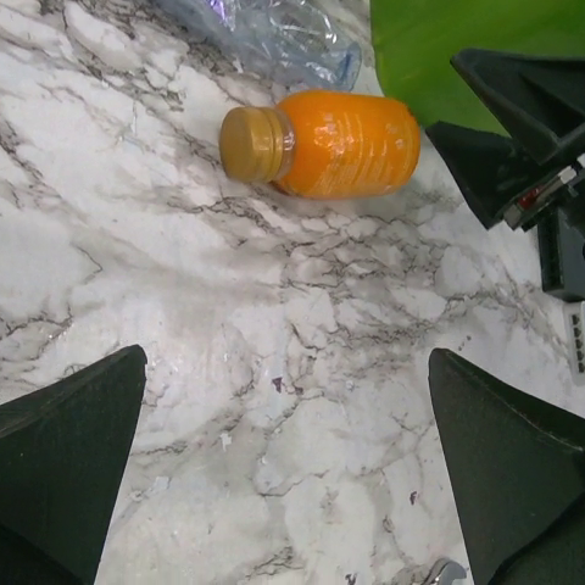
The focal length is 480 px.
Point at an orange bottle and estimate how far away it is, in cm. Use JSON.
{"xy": [326, 145], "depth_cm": 26.0}
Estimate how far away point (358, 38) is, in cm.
38.7
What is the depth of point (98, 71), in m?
0.23
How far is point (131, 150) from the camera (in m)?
0.24
